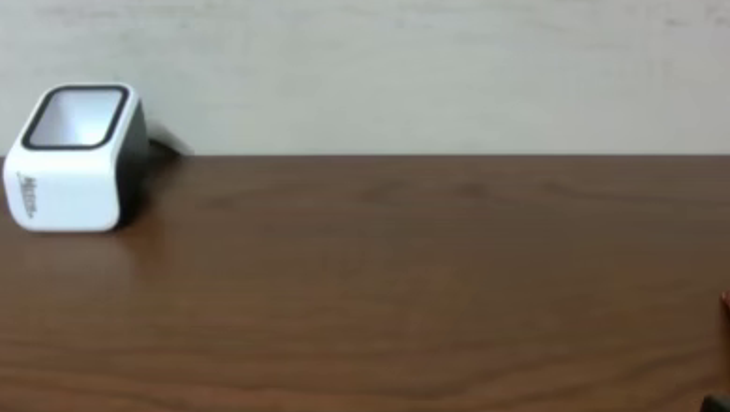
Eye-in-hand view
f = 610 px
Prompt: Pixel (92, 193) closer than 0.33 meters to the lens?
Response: no

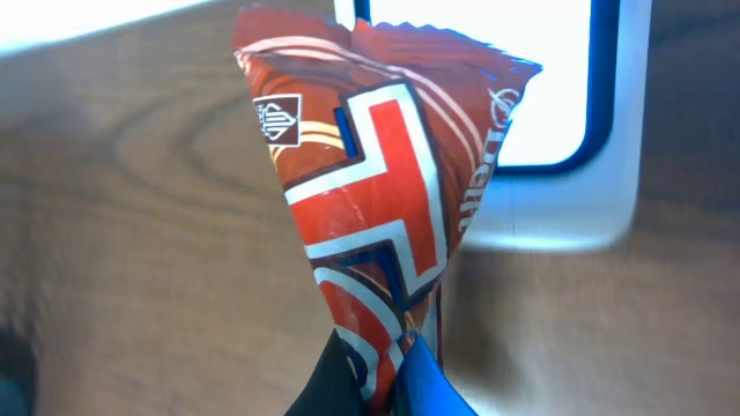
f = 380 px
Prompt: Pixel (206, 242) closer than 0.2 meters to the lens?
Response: no

